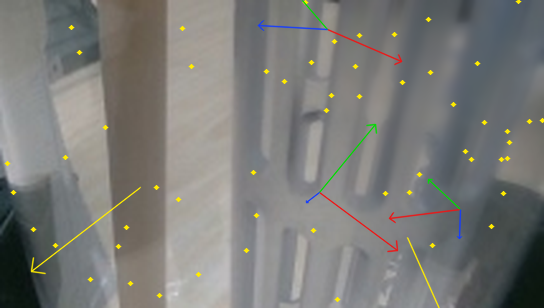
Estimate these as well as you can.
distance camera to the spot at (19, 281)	78 millimeters
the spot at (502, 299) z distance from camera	87 millimeters
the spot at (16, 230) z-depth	78 millimeters
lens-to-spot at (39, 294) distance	84 millimeters
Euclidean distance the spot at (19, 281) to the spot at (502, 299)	73 millimeters
